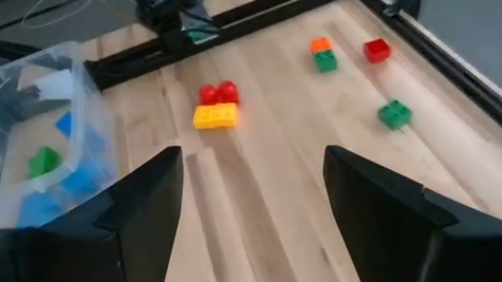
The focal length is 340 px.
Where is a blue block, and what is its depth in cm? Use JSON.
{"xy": [41, 206], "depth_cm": 48.5}
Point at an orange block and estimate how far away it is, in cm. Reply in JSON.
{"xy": [320, 45], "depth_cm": 58.8}
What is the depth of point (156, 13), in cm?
56.6
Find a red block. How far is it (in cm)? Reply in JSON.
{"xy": [377, 49], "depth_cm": 55.1}
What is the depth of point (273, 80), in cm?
59.0
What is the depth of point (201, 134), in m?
0.548
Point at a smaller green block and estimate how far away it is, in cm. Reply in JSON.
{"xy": [43, 163], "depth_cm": 53.6}
